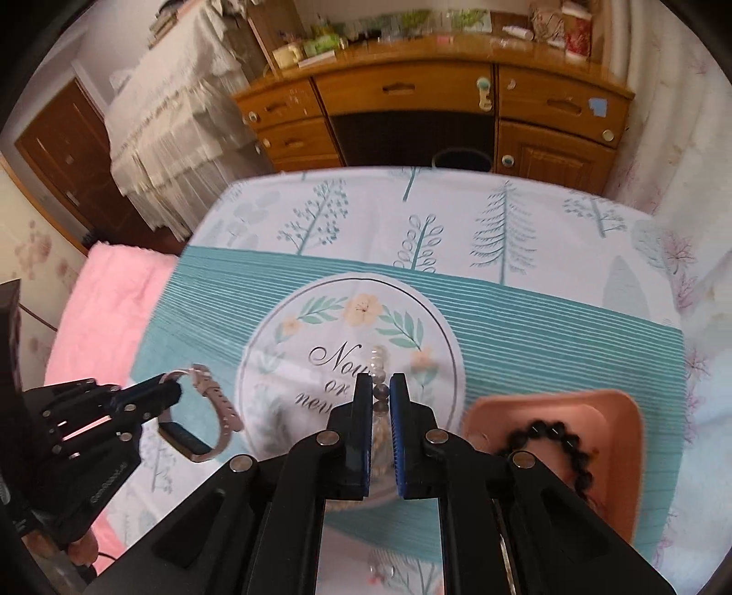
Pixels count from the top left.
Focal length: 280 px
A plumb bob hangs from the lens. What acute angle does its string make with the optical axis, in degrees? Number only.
33

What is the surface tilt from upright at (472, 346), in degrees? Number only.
90

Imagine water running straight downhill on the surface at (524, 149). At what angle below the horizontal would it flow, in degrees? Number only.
88

